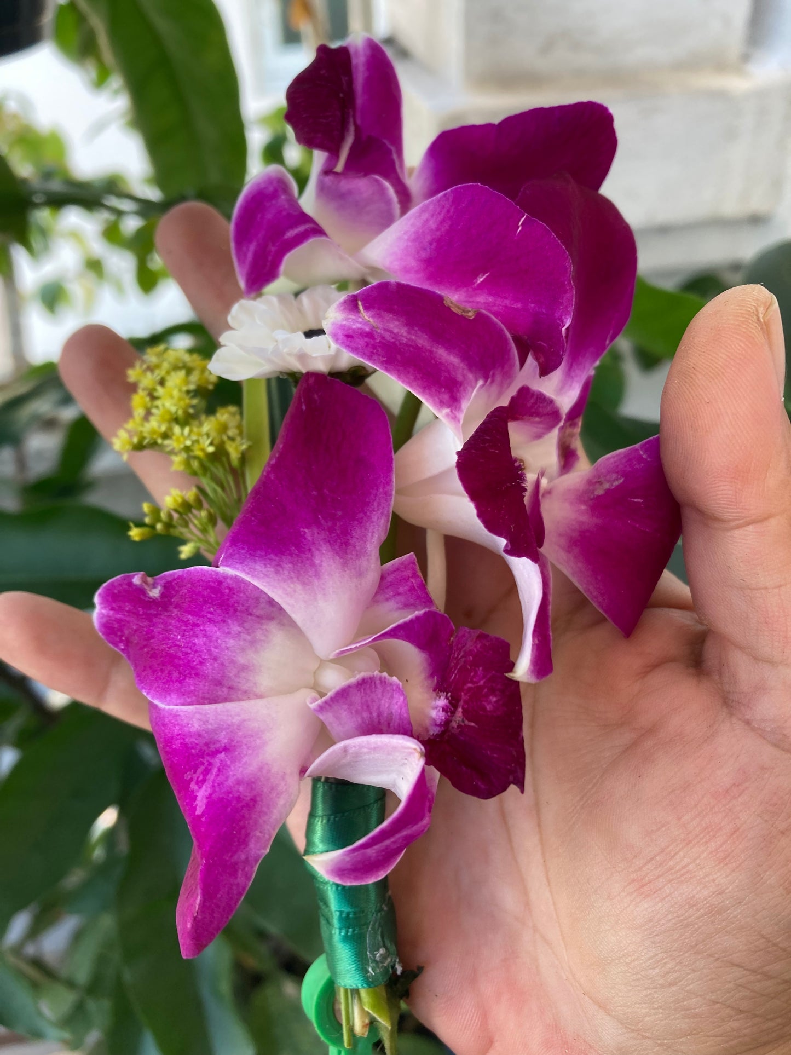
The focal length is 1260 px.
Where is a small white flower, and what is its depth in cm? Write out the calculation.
Pixel: (281, 336)
Edge pixels: (217, 349), (323, 330)
Size in the image = sqrt((323 - 217)^2 + (349 - 330)^2) = 108 px
Actual size ≈ 1.6 cm
Distance from the camera = focal length * actual size / size in the image = 1260 * 1.6 / 108 = 18.7 cm
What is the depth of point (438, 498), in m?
0.188
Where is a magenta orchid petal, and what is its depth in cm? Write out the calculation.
Pixel: (318, 511)
Edge pixels: (318, 654), (338, 382)
Size in the image = sqrt((338 - 318)^2 + (654 - 382)^2) = 273 px
Actual size ≈ 3.8 cm
Distance from the camera = focal length * actual size / size in the image = 1260 * 3.8 / 273 = 17.5 cm
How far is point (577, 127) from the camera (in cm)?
19.6
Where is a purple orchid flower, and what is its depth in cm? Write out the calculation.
Pixel: (310, 664)
Edge pixels: (196, 952), (335, 382)
Size in the image = sqrt((335 - 196)^2 + (952 - 382)^2) = 587 px
Actual size ≈ 8.2 cm
Distance from the camera = focal length * actual size / size in the image = 1260 * 8.2 / 587 = 17.6 cm
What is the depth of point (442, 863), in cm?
23.7
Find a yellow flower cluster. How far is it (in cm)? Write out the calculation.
Pixel: (185, 448)
Edge pixels: (163, 346), (208, 551)
Size in the image = sqrt((208 - 163)^2 + (551 - 346)^2) = 210 px
Actual size ≈ 3.5 cm
Distance from the camera = focal length * actual size / size in the image = 1260 * 3.5 / 210 = 21.0 cm
